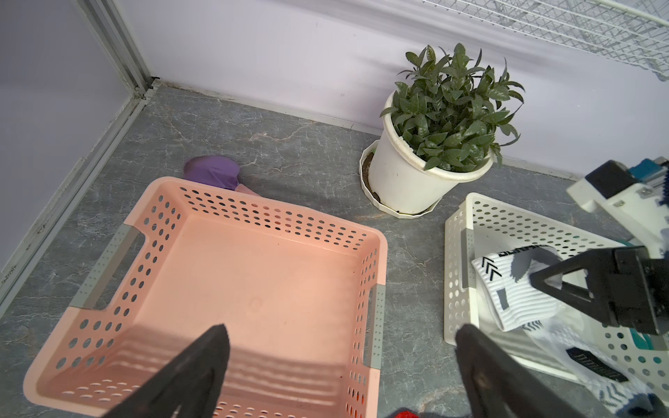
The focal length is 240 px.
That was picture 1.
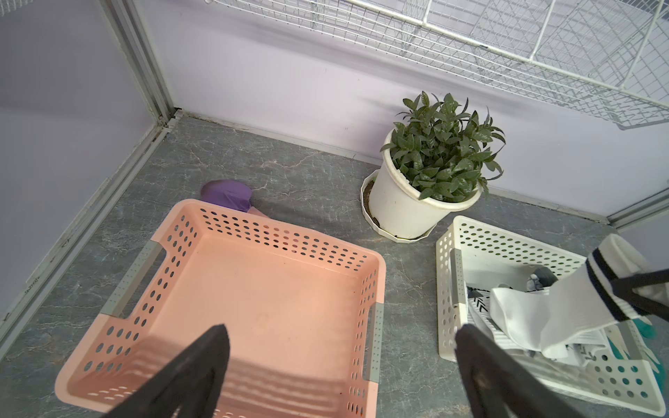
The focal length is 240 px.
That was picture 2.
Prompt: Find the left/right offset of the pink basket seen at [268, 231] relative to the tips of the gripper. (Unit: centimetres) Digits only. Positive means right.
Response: -10.2

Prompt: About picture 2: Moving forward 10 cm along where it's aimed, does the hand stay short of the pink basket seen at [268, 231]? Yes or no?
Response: Yes.

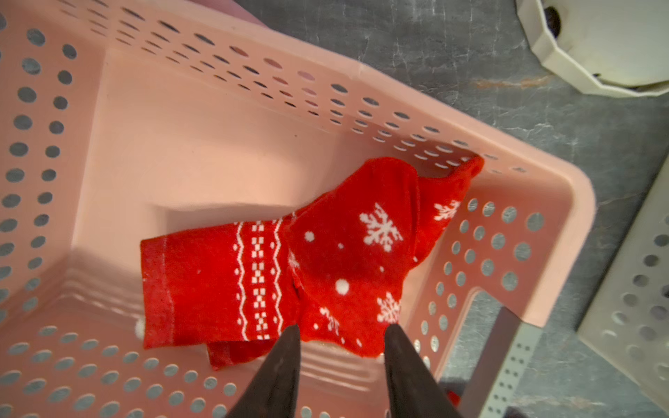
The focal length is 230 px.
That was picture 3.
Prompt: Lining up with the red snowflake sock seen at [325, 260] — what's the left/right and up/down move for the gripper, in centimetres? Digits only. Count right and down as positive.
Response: [-0.6, -0.6]

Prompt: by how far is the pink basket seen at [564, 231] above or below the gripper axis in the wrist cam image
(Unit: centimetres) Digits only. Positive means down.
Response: -3.3

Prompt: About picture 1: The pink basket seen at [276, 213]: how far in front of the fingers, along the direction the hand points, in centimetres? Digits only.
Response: 21.6

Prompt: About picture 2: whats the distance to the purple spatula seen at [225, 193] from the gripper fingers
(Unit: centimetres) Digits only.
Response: 37.8

